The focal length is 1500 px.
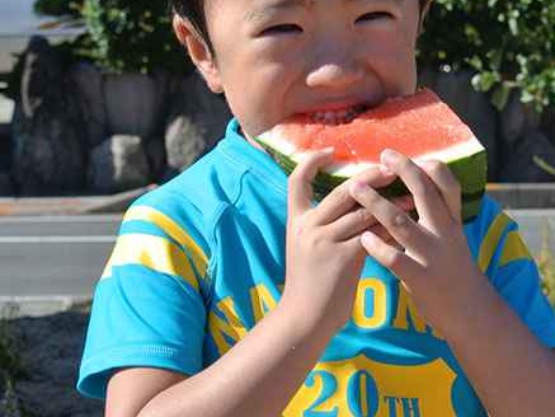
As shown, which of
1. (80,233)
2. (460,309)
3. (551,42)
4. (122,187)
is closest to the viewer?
(460,309)

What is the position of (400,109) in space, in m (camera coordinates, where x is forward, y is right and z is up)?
(1.73, 0.14, 0.11)

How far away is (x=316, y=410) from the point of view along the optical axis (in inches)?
67.6

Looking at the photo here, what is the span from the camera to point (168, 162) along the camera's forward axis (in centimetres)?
1556

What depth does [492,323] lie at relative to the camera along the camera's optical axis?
63.1 inches

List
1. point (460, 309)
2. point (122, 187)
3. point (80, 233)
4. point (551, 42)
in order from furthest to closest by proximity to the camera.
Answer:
point (122, 187) > point (80, 233) > point (551, 42) > point (460, 309)

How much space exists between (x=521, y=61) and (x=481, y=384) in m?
5.37

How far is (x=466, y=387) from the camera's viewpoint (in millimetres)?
1766

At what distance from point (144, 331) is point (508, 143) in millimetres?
14034

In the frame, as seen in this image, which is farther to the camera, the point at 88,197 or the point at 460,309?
the point at 88,197

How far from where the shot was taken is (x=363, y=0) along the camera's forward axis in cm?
169

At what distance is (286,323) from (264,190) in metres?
0.28

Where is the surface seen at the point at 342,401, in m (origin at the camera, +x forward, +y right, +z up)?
(1.72, 0.07, -0.22)

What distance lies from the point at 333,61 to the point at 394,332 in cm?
32

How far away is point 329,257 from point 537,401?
301mm

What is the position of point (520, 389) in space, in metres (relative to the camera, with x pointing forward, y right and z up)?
(1.64, 0.26, -0.20)

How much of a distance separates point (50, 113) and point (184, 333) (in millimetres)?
14093

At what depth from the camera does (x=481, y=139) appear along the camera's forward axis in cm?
1500

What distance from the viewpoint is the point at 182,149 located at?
15.4 m

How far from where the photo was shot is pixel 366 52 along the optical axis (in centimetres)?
172

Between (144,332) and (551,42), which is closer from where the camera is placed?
(144,332)

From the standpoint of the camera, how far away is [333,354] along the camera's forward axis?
5.65 feet

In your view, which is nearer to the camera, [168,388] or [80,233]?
[168,388]
